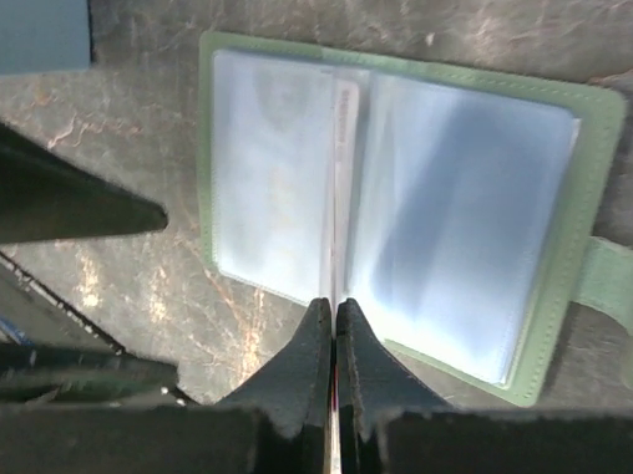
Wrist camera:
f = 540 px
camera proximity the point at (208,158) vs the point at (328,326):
The point at (328,326)
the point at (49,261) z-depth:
368 mm
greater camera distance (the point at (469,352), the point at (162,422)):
The point at (469,352)
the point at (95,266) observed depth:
333 mm
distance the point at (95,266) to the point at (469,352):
242 mm
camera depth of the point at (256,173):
217 mm
